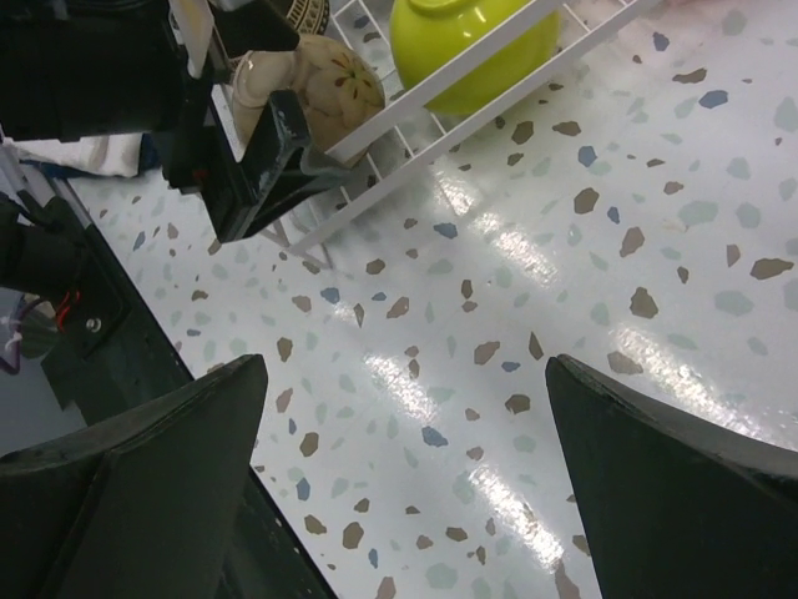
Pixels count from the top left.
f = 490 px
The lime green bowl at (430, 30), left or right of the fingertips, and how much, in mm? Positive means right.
14

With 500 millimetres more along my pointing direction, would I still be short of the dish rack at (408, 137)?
no

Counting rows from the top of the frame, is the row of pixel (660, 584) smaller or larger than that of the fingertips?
larger

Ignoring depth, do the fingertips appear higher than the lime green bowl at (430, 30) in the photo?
no

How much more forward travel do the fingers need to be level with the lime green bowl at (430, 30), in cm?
22.2

